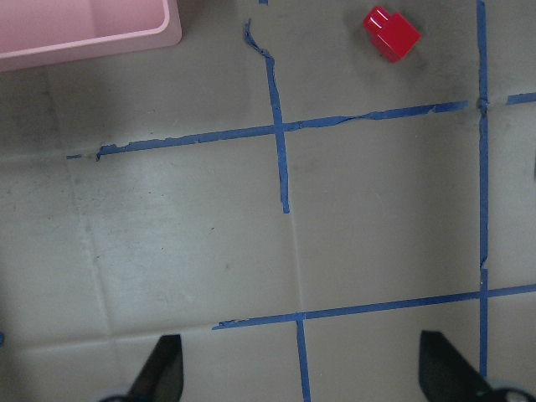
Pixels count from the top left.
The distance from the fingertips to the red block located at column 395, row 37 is 0.355 m.
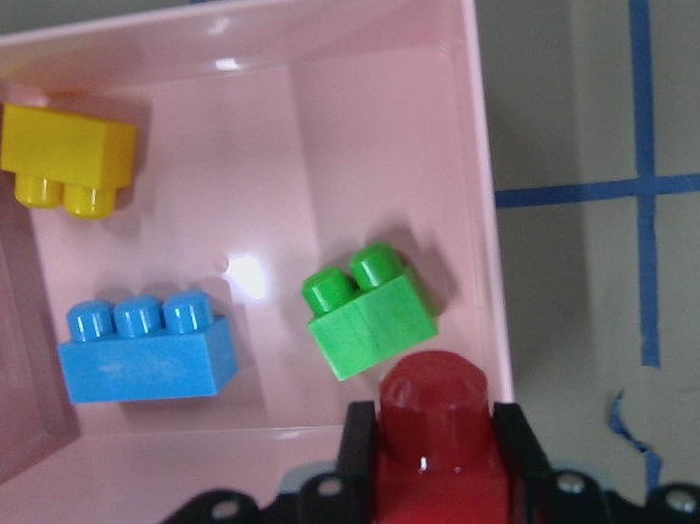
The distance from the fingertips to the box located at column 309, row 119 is 0.181 m.
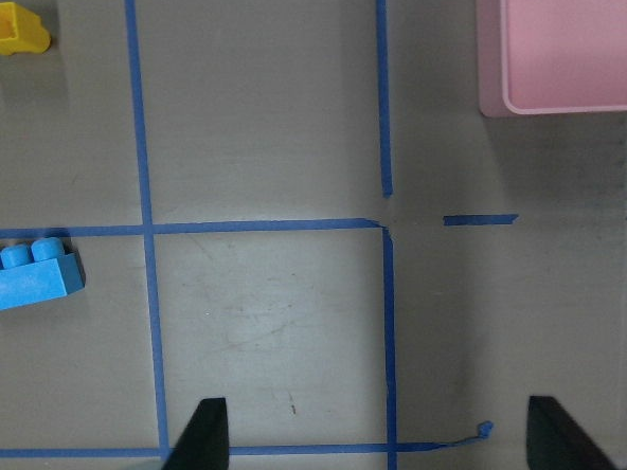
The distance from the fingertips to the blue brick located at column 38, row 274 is 0.425 m.
